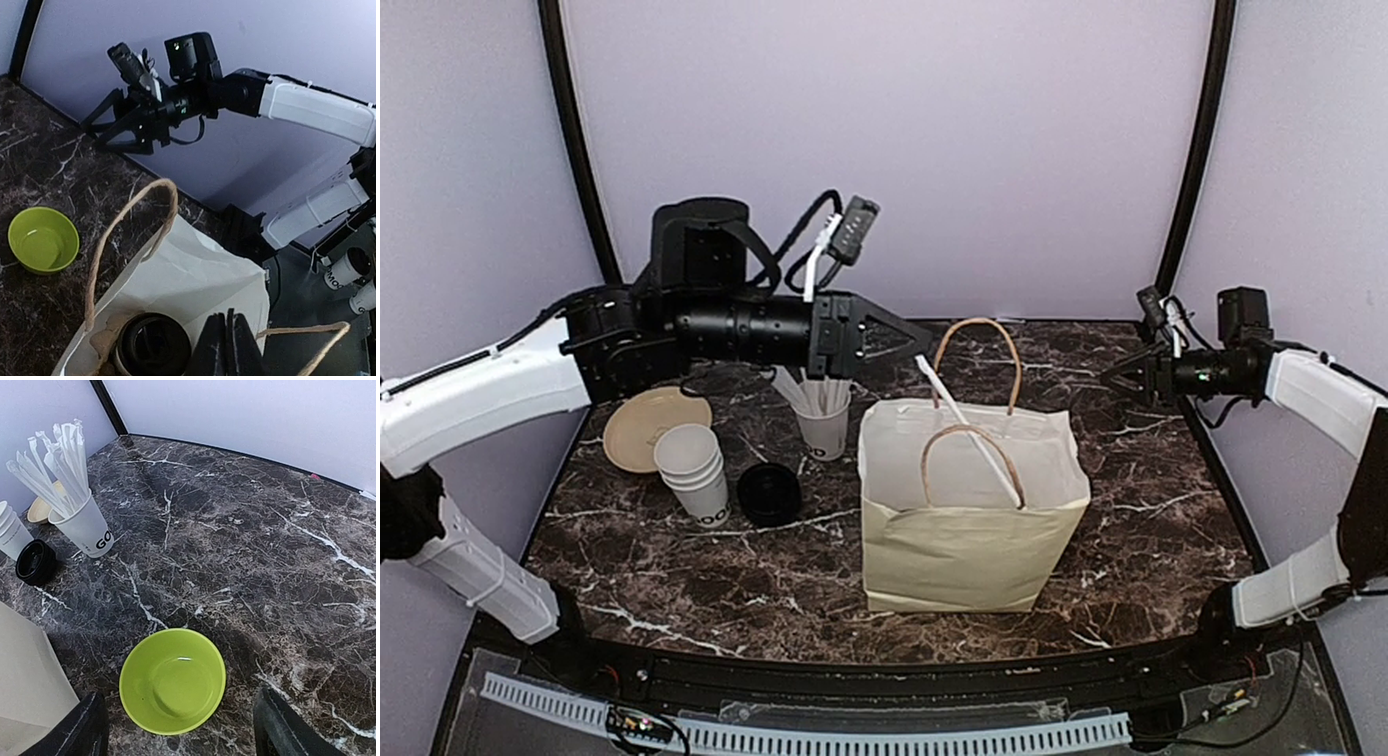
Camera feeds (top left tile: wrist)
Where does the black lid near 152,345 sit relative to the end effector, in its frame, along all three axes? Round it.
It needs 3 inches to the left, 9 inches down and 5 inches forward.

